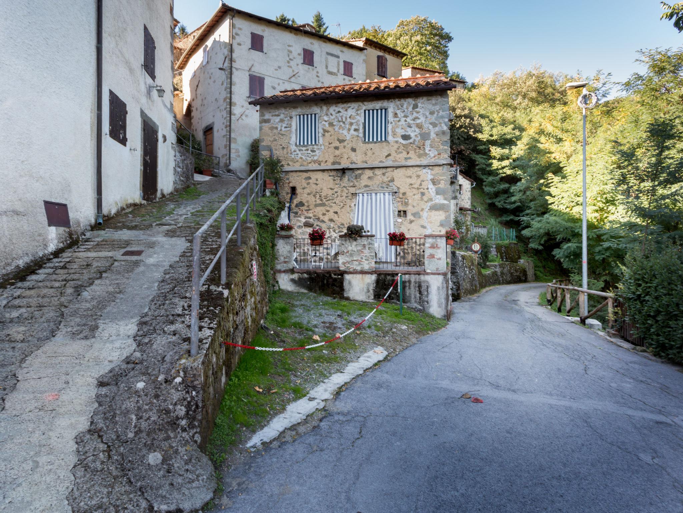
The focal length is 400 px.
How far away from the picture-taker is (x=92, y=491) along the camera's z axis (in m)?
2.57

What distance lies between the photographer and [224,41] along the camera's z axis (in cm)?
1970

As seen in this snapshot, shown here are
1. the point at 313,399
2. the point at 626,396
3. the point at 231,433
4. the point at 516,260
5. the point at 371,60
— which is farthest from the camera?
the point at 516,260

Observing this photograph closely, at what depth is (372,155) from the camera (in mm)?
12656

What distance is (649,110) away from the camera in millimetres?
18672

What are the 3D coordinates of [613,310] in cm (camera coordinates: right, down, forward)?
(699, 137, 1035)

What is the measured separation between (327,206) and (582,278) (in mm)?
12890

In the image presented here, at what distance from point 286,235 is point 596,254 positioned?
16078mm

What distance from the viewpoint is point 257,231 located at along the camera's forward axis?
25.8ft

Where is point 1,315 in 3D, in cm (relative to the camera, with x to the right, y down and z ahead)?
(-355, 61, 421)

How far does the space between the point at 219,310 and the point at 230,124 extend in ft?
57.0

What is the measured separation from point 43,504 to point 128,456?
516mm

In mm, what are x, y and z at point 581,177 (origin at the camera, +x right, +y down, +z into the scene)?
(12828, -4240, 21578)

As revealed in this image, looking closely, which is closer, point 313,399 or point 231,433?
point 231,433

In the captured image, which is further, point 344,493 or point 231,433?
point 231,433

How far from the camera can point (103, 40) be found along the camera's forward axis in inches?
308

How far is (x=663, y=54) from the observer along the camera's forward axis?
1870 cm

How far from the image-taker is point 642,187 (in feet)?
44.5

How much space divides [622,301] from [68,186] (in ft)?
39.3

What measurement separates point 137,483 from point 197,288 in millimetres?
1530

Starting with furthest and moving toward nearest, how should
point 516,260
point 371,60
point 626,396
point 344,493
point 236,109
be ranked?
point 516,260 → point 371,60 → point 236,109 → point 626,396 → point 344,493

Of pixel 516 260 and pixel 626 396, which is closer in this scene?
pixel 626 396

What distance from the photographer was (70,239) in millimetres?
6477
